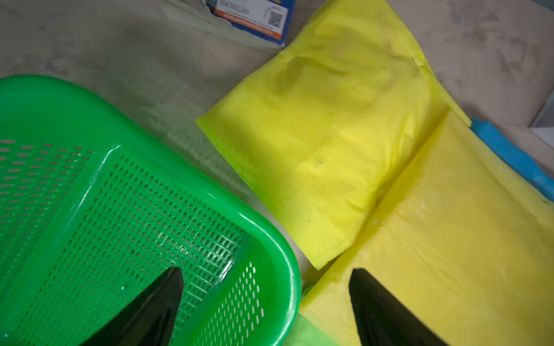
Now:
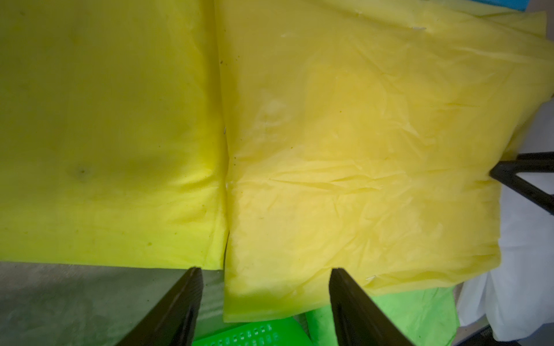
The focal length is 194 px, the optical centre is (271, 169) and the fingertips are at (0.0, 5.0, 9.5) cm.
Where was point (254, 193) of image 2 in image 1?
[389, 237]
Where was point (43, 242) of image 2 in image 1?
[271, 179]
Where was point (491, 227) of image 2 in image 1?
out of view
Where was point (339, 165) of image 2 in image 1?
[445, 260]
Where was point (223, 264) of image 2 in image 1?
[327, 266]
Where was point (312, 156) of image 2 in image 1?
[433, 243]
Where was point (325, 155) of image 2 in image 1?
[441, 248]
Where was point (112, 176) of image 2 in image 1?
[328, 173]
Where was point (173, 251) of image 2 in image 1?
[311, 235]
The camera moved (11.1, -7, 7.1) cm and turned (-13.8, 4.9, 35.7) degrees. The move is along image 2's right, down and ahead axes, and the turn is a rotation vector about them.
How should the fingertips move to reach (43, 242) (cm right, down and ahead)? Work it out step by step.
In image 1: (271, 179)
Lens distortion: small
Without the rotation = (271, 179) rotated by (13.8, -4.9, -35.7) degrees = (247, 138)
Parallax in x = 247 - 43 = 204 px
Pixels from centre = 247 - 271 = -24 px
Depth = (focal length * move right - pixels from centre * move ahead) / parallax = (194 * 11.1 - (-24) * 7.1) / 204 = (2153.4 - (-170.4)) / 204 = 2323.8 / 204 = 11.4 cm
Right of the camera ~ -13.5 cm
Down from the camera ~ 4.1 cm
From the fingertips = (right, down, depth) - fingertips = (-13.5, 4.1, 11.4) - (0.0, 5.0, 9.5) = (-13.5, -0.9, 1.9) cm
Between the fingers? no
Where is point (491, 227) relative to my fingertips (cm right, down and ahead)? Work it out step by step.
In image 1: out of view, so can't triangulate
Depth ~ 21.3 cm
Right of the camera ~ 24.3 cm
Down from the camera ~ 6.1 cm
From the fingertips = (right, down, depth) - fingertips = (24.3, 6.1, 21.3) - (0.0, 5.0, 9.5) = (24.3, 1.1, 11.8) cm
Between the fingers? no
